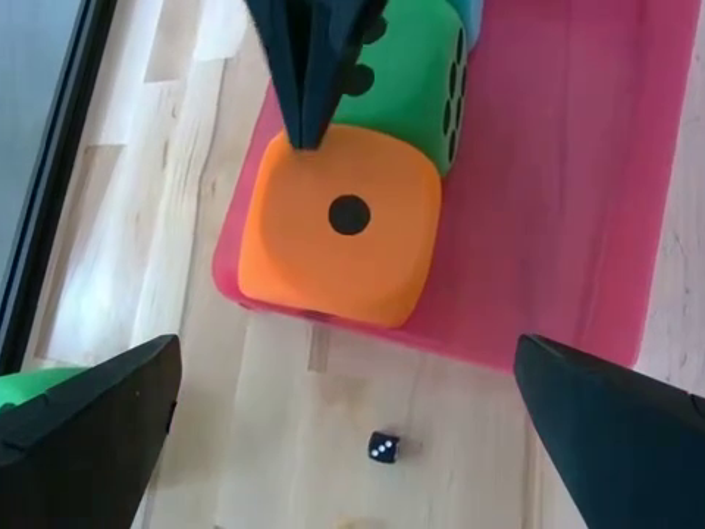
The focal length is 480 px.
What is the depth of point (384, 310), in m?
0.202
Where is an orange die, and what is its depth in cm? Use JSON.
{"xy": [341, 221], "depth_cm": 19.8}
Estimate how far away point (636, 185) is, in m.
0.241
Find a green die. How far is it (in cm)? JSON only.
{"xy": [414, 74], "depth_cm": 20.9}
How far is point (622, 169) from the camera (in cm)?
24.5
